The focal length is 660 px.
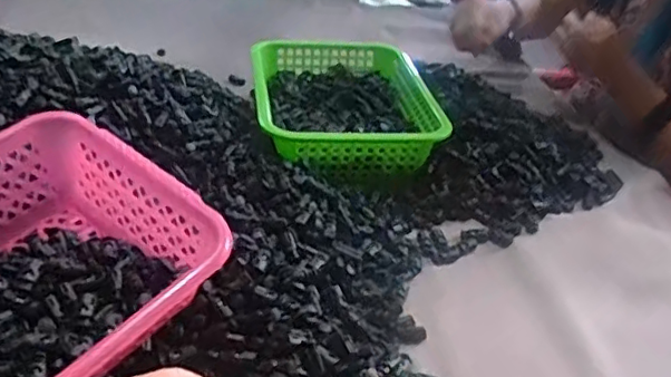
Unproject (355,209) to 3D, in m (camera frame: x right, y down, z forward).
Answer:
(0.020, 0.021, 0.684)

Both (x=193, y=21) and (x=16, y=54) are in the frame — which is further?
(x=193, y=21)

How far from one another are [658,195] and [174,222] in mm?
622

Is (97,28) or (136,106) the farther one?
(97,28)

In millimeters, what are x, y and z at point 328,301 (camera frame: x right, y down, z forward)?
(-6, 96, 558)

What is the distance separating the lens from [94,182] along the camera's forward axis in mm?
554

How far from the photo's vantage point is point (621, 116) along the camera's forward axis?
1026mm

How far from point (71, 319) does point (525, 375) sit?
14.48 inches

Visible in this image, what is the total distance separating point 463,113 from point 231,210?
1.210 feet

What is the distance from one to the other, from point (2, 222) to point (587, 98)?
917mm

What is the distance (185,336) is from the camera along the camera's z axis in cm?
50.7

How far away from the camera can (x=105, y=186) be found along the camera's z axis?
1.796ft

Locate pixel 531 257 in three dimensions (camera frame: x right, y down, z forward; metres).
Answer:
(0.205, 0.072, 0.689)

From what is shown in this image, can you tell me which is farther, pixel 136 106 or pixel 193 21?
pixel 193 21

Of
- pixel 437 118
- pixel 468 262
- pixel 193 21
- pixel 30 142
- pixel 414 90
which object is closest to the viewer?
pixel 30 142

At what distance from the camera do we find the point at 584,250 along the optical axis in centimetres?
70.6

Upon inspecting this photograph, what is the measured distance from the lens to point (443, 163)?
2.595 ft

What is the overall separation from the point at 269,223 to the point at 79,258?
17.5 centimetres

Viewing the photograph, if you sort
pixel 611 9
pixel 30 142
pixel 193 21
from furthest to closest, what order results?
pixel 193 21, pixel 611 9, pixel 30 142

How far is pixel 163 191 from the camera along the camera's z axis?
509 millimetres

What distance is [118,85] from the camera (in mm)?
701

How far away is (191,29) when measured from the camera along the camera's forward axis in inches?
52.05

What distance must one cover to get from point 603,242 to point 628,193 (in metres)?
0.154
